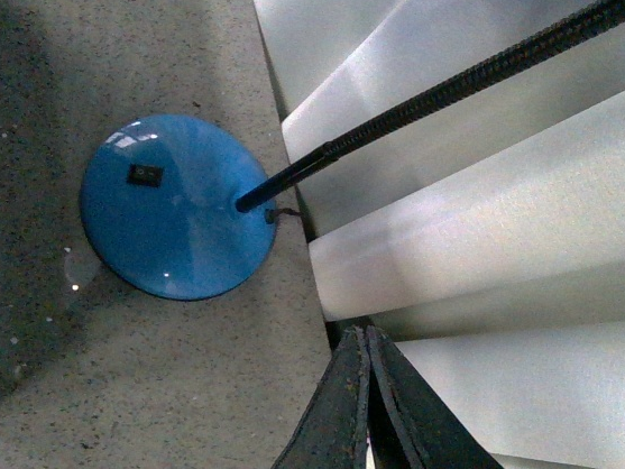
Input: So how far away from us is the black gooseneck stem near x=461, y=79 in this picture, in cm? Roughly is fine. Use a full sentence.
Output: The black gooseneck stem near x=461, y=79 is at a depth of 18 cm.
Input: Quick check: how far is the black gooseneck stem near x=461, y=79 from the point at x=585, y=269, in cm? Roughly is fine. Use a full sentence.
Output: The black gooseneck stem near x=461, y=79 and the point at x=585, y=269 are 11 cm apart.
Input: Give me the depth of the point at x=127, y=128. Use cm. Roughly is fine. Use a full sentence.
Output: In camera coordinates, the point at x=127, y=128 has a depth of 32 cm.
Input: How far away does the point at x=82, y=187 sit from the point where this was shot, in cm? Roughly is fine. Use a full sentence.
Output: Relative to the camera, the point at x=82, y=187 sits at a depth of 29 cm.
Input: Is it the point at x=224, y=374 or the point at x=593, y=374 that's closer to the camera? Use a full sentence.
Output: Of the two, the point at x=224, y=374 and the point at x=593, y=374, the one nearest the camera is the point at x=593, y=374.
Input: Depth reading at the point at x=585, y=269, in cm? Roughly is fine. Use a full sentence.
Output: From where the picture was taken, the point at x=585, y=269 is about 21 cm away.
